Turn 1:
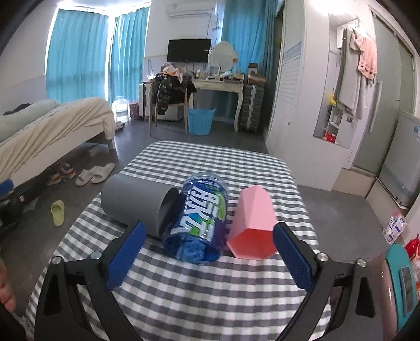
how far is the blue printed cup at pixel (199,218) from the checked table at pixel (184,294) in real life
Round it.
~0.1 metres

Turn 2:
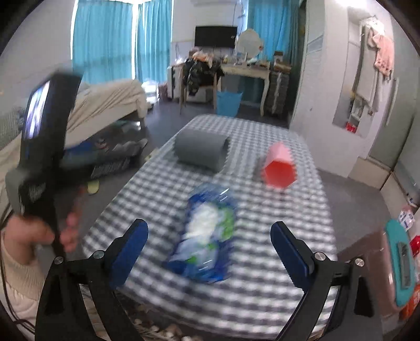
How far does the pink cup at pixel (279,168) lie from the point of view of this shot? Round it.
~0.3 metres

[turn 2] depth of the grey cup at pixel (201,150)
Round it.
~0.3 metres

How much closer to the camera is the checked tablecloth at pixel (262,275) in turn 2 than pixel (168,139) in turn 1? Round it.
1.6 metres

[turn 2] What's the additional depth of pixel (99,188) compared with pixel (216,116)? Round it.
~0.4 metres

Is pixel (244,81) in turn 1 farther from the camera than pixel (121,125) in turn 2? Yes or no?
yes

